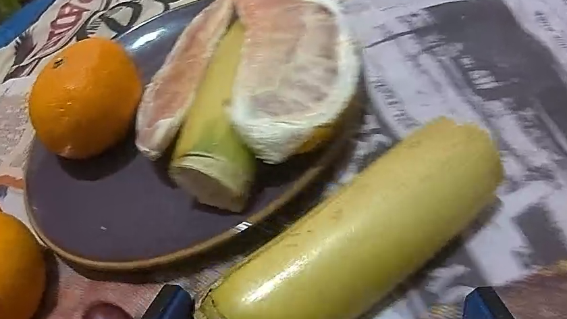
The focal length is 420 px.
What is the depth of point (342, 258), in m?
0.12
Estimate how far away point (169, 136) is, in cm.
16.9
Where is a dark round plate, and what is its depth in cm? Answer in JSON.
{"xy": [111, 211], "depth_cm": 17.9}
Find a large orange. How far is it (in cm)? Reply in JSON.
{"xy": [85, 94], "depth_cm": 17.0}
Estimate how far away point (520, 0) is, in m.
0.23
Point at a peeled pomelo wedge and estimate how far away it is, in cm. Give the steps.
Location: (298, 70)
Edges: (239, 66), (359, 69)
Span in pixels = √((359 − 239)² + (69 − 66)²) = 120 px
Real span ≈ 5.0 cm
Depth = focal length × real span ÷ span in pixels = 420 × 5.0 ÷ 120 = 17.5 cm
